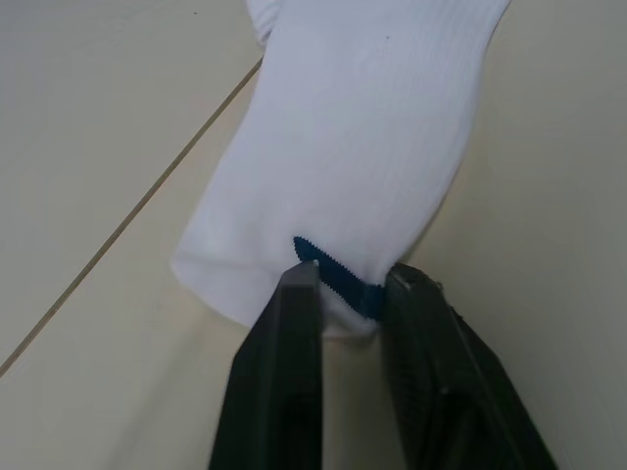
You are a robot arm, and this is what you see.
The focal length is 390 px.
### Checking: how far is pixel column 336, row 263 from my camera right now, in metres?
Maybe 0.098 m.

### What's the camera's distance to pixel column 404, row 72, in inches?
Pixel column 404, row 72 sits about 5.0 in away.

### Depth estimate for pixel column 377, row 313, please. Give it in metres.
About 0.091 m from the camera.

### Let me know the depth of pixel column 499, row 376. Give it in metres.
Approximately 0.063 m.

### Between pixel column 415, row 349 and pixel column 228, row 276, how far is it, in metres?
0.063 m or so.

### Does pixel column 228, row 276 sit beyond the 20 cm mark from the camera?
nope

